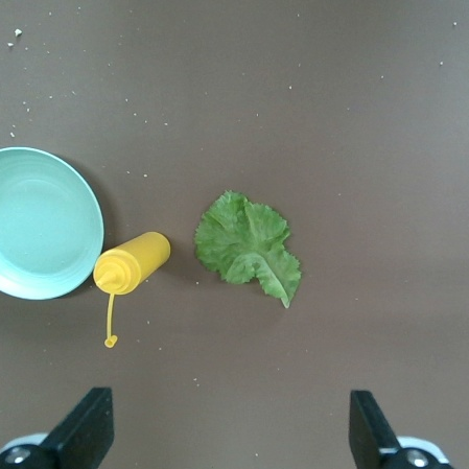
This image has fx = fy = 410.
If this image had been mistakenly mirrored left-to-right, on which side of the lettuce leaf seen at [241, 235] would the yellow squeeze bottle seen at [125, 265] appear, left or right?
Answer:
right
To keep a tool well away from the yellow squeeze bottle seen at [125, 265], on which side of the lettuce leaf seen at [241, 235] should it wait, right or left in the image?
Answer:
right
